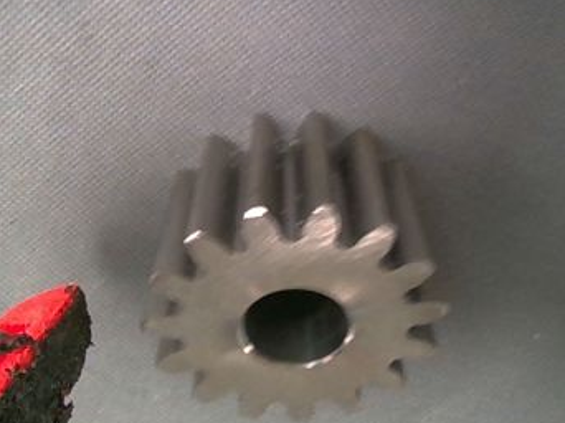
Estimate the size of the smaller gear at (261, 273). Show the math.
Actual size: about 3.9 cm
Edge pixels: (151, 309), (420, 223)
Size in pixels = sqrt((420 - 151)^2 + (309 - 223)^2) = 282 px
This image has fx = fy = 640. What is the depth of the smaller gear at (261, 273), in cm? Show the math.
Distance = focal length * actual size / size in pixels = 640 * 3.9 / 282 = 8.9 cm
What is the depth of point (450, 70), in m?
0.10
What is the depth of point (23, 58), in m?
0.09
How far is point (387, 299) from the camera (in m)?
0.09
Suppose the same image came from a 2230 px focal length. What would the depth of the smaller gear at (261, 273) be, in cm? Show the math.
Distance = focal length * actual size / size in pixels = 2230 * 3.9 / 282 = 30.8 cm
